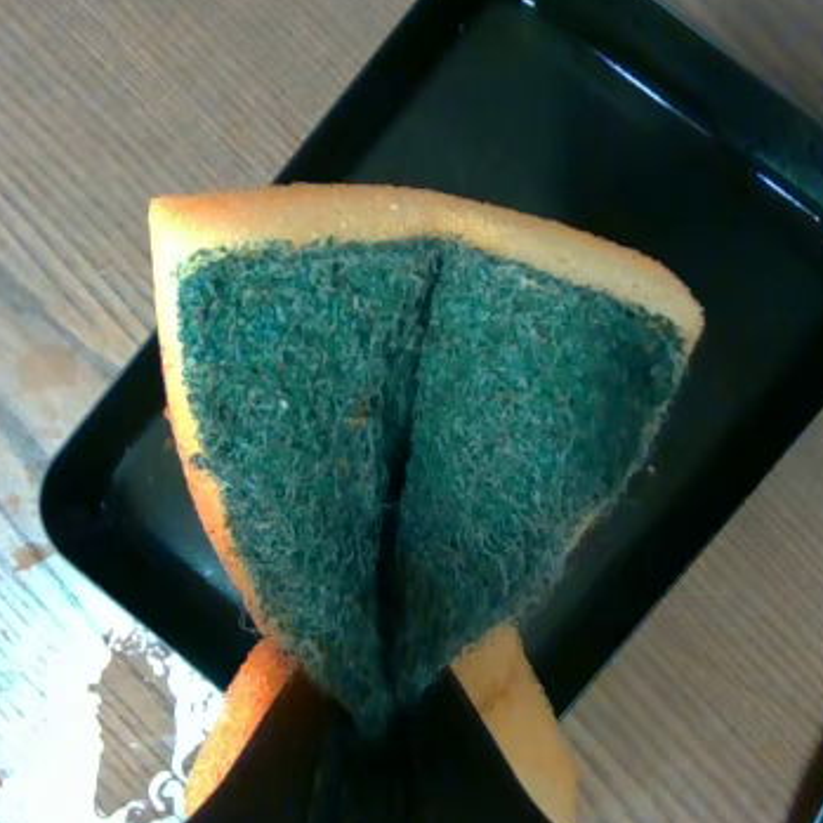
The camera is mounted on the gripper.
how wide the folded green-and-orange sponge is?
0.048 metres

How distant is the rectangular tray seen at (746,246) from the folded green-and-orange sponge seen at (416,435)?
0.254 metres

